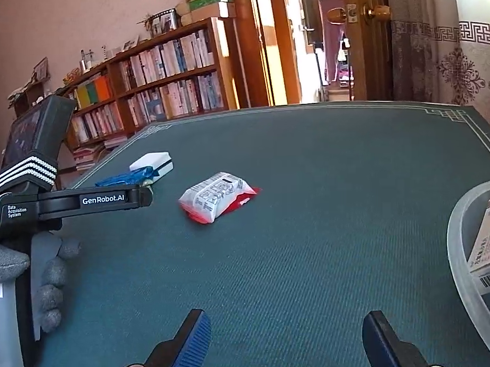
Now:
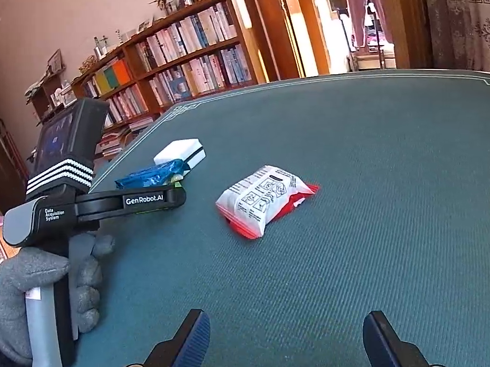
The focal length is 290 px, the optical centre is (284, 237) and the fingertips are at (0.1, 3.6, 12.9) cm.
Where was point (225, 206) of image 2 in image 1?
[185, 201]
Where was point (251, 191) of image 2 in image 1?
[207, 190]
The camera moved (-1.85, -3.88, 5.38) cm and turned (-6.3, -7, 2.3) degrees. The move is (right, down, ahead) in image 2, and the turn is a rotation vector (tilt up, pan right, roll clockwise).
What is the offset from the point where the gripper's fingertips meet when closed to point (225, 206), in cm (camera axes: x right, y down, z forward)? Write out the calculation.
Same point in image 1: (185, 201)
Lens distortion: small
Without the rotation = (185, 201) rotated by (6.3, 7, -2.3) degrees = (220, 173)
Shift in y = 173 - 206 = -33 px
Pixels from centre = 173 - 237 = -64 px
Depth = (focal length × move down - pixels from centre × move ahead) / shift = (290 × (-3.88) - (-64) × 5.38) / (-33) = (-1125.2 - (-344.32)) / (-33) = -780.88 / (-33) = 23.7 cm
Right of the camera = (x - centre x) × depth / focal length = (225 - 284) × 23.7 / 290 = -4.8 cm
Down from the camera = (y - centre y) × depth / focal length = (206 - 237) × 23.7 / 290 = -2.5 cm
Offset = (right, down, depth) - fingertips = (-4.8, -2.5, 23.7) - (0.1, 3.6, 12.9) = (-4.9, -6.1, 10.8) cm
Is that point where the fingertips would close? no
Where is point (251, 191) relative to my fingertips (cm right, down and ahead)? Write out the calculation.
Same point in image 1: (207, 190)
Lens distortion: too large to triangulate
Depth ≈ 22.1 cm
Right of the camera = (x - centre x) × depth / focal length = (251 - 284) × 22.1 / 290 = -2.5 cm
Down from the camera = (y - centre y) × depth / focal length = (191 - 237) × 22.1 / 290 = -3.5 cm
Offset = (right, down, depth) - fingertips = (-2.5, -3.5, 22.1) - (0.1, 3.6, 12.9) = (-2.6, -7.1, 9.2) cm
Is that point where the fingertips would close? no
